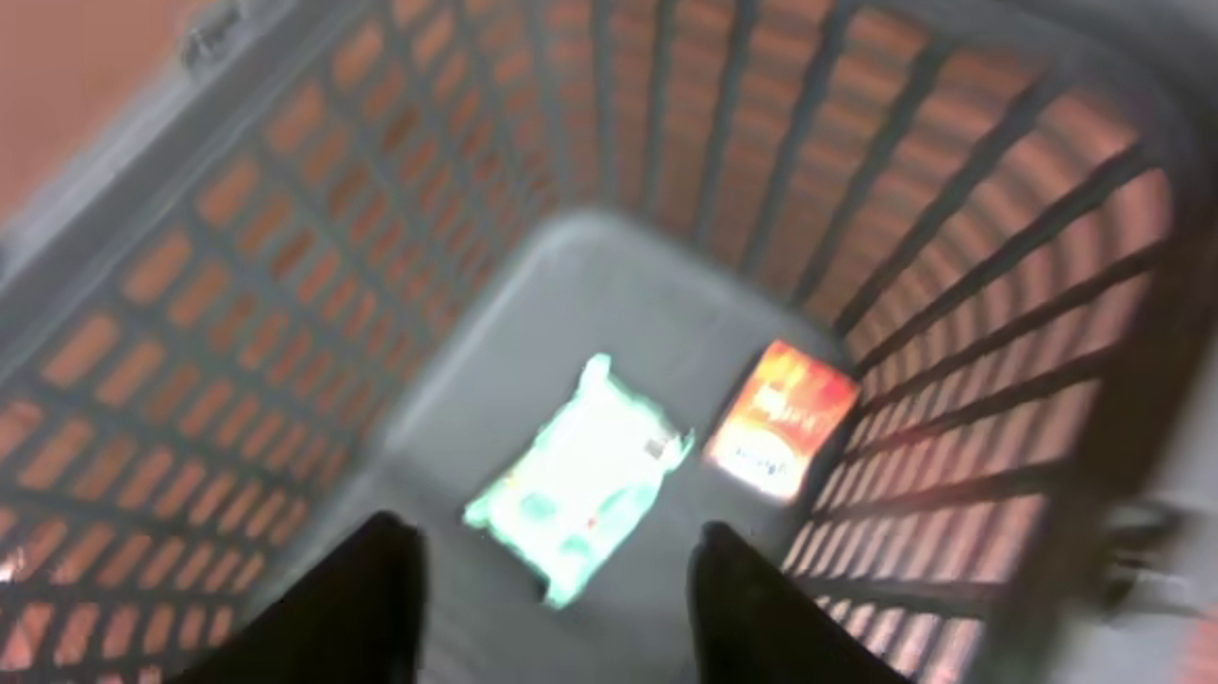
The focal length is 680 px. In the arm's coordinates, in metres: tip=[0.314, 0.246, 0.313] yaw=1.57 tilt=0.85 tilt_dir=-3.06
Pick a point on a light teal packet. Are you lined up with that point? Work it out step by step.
Light teal packet: at (578, 482)
Spot straight below the gripper: (604, 583)
Offset right in the image ≈ -0.013 m
Offset up in the image ≈ 0.053 m
Image right, in the arm's axes = (cos(yaw), sin(yaw)) = (cos(1.57), sin(1.57)) = (0.001, 1.000)
Image up, in the arm's axes = (-sin(yaw), cos(yaw)) = (-1.000, 0.001)
Move = offset right * image right + offset up * image up = -0.013 * (0.001, 1.000) + 0.053 * (-1.000, 0.001) = (-0.053, -0.013) m
New position = tip + move = (0.314, 0.246) + (-0.053, -0.013) = (0.261, 0.233) m
Distance to move = sqrt((-0.053)^2 + (-0.013)^2) = 0.055 m
Lined up (within 0.02 m)? 0.055 >= 0.02, so no
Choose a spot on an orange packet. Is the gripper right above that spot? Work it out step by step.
Orange packet: at (781, 416)
Spot straight below the gripper: (604, 583)
Offset right in the image ≈ 0.096 m
Offset up in the image ≈ 0.083 m
Image right, in the arm's axes = (cos(yaw), sin(yaw)) = (cos(1.57), sin(1.57)) = (0.001, 1.000)
Image up, in the arm's axes = (-sin(yaw), cos(yaw)) = (-1.000, 0.001)
Move = offset right * image right + offset up * image up = 0.096 * (0.001, 1.000) + 0.083 * (-1.000, 0.001) = (-0.083, 0.096) m
New position = tip + move = (0.314, 0.246) + (-0.083, 0.096) = (0.231, 0.342) m
Distance to move = sqrt((-0.083)^2 + 0.096^2) = 0.127 m
Lined up (within 0.02 m)? 0.127 >= 0.02, so no
